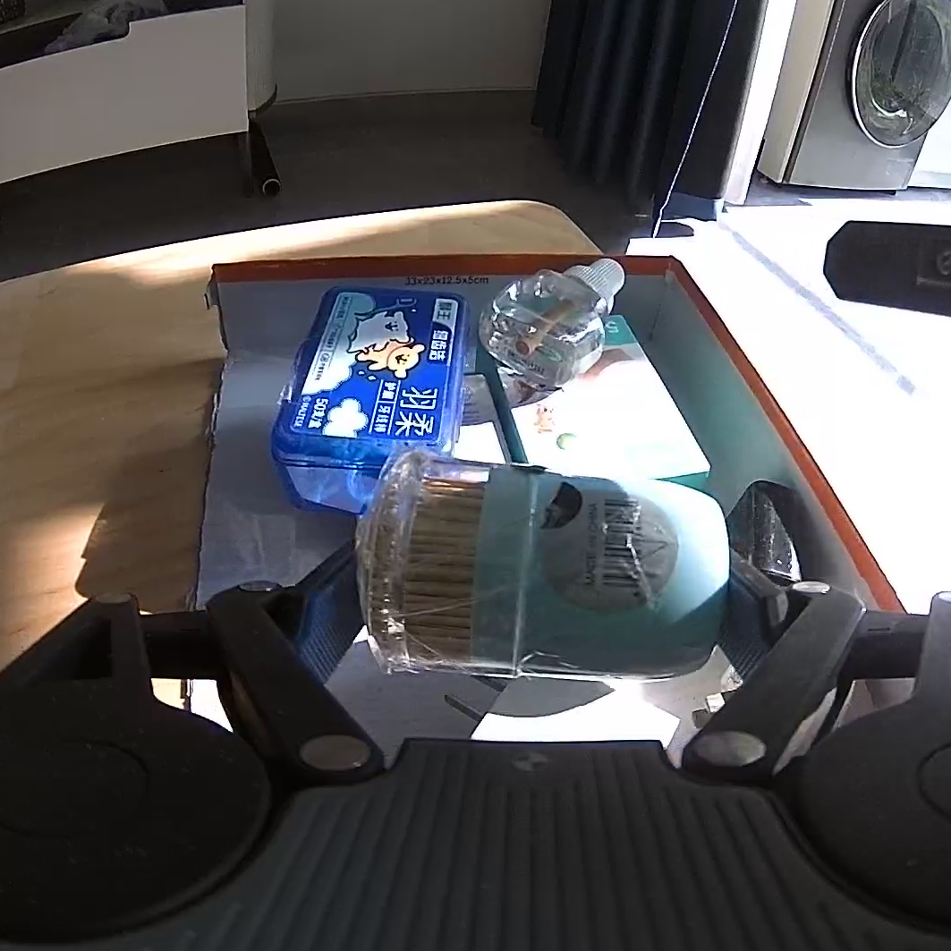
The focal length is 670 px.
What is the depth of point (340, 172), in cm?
126.3
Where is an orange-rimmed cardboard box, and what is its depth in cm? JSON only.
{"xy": [797, 451], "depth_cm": 23.5}
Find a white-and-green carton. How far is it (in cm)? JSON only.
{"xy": [609, 416], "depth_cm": 25.1}
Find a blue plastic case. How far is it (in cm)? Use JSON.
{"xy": [374, 388], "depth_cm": 20.7}
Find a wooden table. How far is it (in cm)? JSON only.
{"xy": [2, 416], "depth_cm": 24.1}
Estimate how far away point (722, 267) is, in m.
1.192
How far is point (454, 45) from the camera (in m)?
1.407
